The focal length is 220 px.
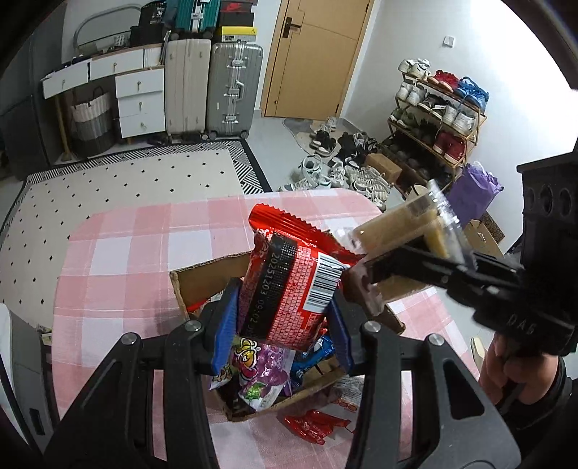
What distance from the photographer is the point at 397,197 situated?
1957mm

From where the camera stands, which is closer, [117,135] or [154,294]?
[154,294]

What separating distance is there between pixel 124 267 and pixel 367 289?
44.3 cm

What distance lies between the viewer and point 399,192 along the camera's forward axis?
2030 millimetres

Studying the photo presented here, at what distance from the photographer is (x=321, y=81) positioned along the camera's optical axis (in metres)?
2.54

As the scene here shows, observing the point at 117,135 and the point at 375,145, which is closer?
the point at 117,135

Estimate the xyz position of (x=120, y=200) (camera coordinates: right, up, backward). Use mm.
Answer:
(-1177, 212, -1282)

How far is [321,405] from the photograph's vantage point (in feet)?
0.86

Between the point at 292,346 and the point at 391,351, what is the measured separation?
0.06 m

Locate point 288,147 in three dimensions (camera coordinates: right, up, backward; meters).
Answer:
(0.052, 0.872, -2.251)

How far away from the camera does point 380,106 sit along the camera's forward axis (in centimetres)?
244.2

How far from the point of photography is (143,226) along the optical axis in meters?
0.45

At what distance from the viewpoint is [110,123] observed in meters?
1.36

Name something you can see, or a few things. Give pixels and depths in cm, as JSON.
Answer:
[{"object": "pink checked tablecloth", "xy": [126, 245], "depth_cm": 39.9}, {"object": "red snack bag", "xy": [289, 284], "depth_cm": 10.8}, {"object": "open cardboard box", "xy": [202, 277], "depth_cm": 30.3}]

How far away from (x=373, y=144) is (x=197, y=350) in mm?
2718

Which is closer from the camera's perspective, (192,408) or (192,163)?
(192,408)

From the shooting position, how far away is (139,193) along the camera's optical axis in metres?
1.37

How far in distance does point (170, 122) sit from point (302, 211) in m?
1.59
